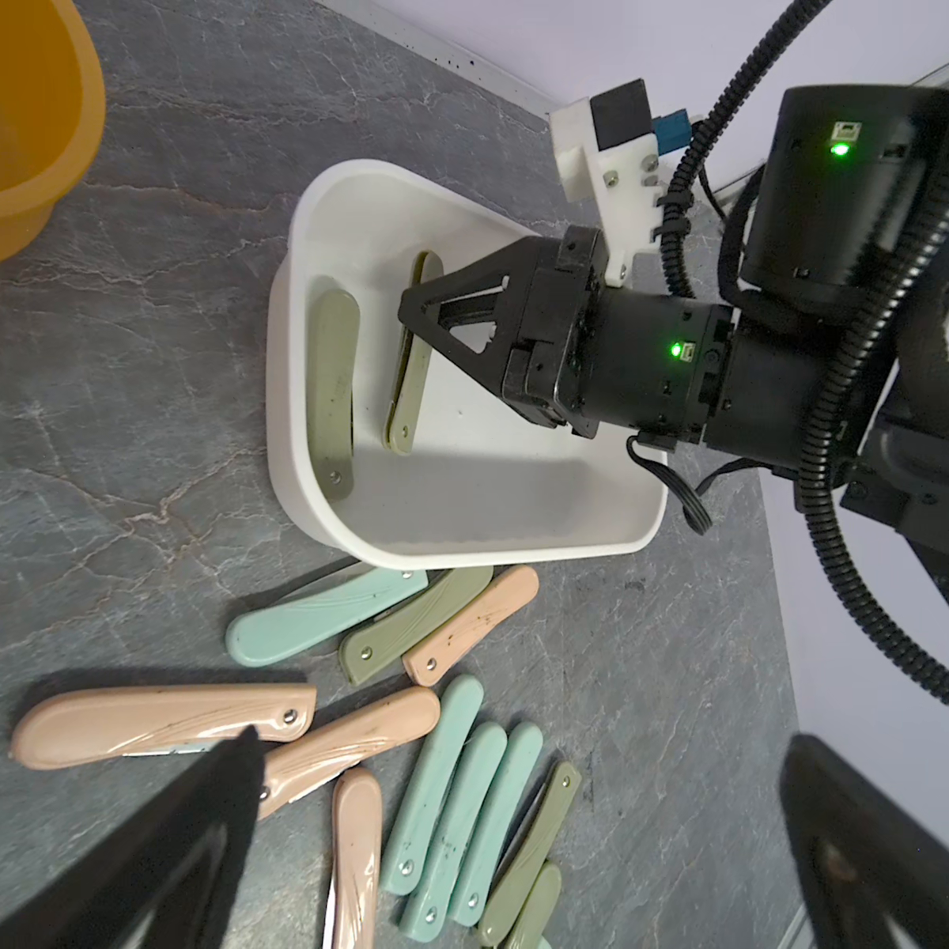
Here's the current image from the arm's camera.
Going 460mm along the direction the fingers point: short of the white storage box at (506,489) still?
No.
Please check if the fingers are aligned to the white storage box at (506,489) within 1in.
No.
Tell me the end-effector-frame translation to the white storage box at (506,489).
Right: 2mm, then down: 78mm, then forward: 237mm.
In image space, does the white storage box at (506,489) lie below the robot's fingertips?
No.
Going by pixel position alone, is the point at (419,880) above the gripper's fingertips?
No.
